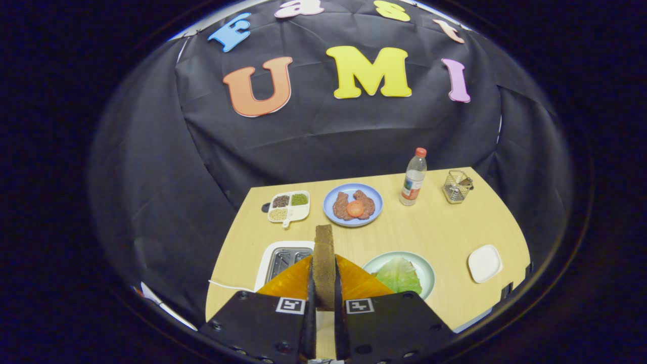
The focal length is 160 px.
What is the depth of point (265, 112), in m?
0.604
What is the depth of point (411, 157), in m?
0.768
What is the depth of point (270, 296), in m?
0.062
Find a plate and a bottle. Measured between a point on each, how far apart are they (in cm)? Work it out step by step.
Plate: at (349, 187), depth ~ 62.7 cm
Bottle: at (416, 168), depth ~ 43.7 cm
Offset across the image ~ 19.6 cm
Depth offset = 62.7 - 43.7 = 19.0 cm
Distance = sqrt(offset across the image**2 + depth offset**2) = sqrt(19.6**2 + 19.0**2) = 27.3 cm
